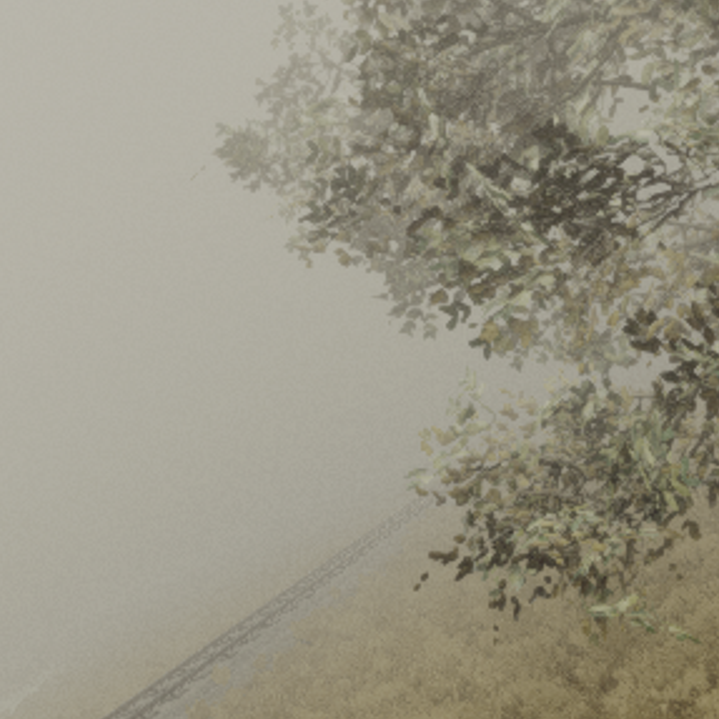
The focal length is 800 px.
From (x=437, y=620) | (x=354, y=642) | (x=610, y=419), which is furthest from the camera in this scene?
(x=354, y=642)

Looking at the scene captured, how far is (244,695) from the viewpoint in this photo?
16.0 meters

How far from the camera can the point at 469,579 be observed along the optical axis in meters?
16.8

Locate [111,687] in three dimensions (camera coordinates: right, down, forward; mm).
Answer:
(-8289, 11094, 24661)

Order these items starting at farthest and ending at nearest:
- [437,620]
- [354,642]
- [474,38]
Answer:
1. [354,642]
2. [437,620]
3. [474,38]

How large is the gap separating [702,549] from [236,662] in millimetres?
10633

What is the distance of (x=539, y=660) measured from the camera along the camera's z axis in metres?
10.5

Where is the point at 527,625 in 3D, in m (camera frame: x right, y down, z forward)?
(2.41, 3.99, 12.10)

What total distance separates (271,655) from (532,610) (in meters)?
7.80

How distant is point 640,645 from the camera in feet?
32.9

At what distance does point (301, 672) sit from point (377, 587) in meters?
5.20

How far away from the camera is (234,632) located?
22.6 metres

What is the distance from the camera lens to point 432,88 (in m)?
7.12

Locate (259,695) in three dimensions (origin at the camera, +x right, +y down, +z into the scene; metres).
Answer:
(-1.99, 6.86, 15.39)

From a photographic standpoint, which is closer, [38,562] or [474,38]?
[474,38]

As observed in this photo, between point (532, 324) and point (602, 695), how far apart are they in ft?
16.9

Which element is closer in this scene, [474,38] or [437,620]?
[474,38]

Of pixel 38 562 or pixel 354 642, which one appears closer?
pixel 354 642

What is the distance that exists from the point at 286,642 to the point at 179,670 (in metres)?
3.41

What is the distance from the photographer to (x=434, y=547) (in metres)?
23.5
